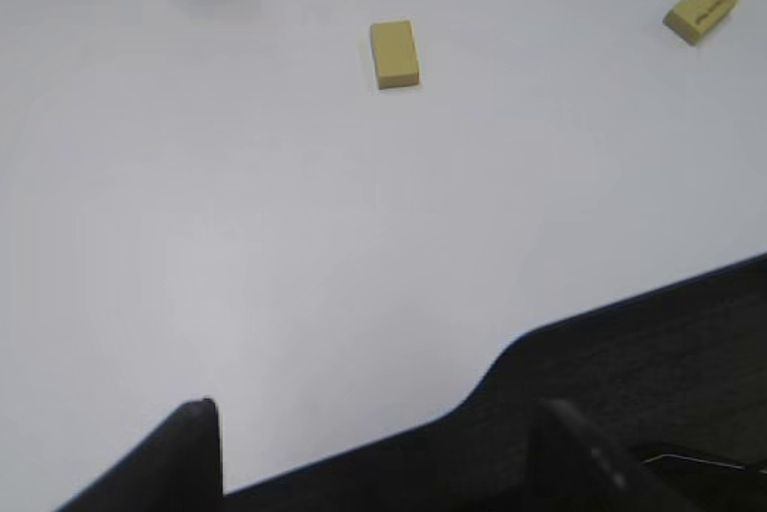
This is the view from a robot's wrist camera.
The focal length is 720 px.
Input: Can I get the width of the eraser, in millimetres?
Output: 22mm
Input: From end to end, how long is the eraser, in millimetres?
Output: 35mm
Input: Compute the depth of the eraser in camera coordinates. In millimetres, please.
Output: 371mm
